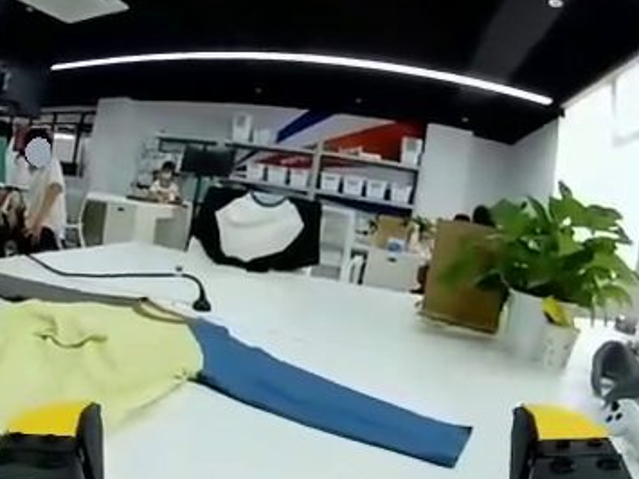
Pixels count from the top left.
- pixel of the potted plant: <546, 269>
